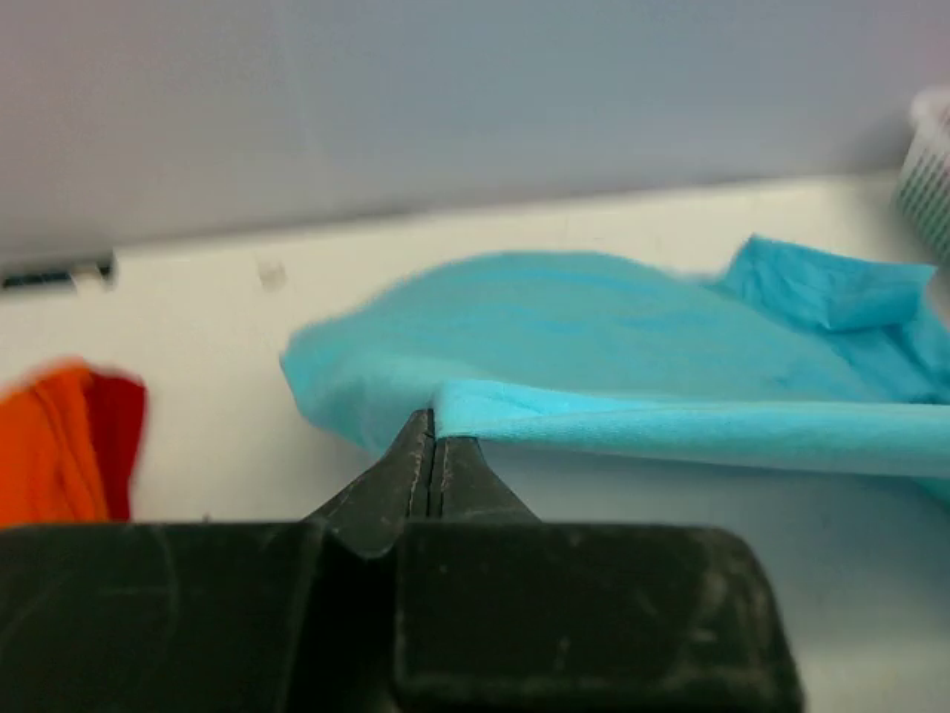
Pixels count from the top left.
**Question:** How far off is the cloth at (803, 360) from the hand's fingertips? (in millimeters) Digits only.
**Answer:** 448

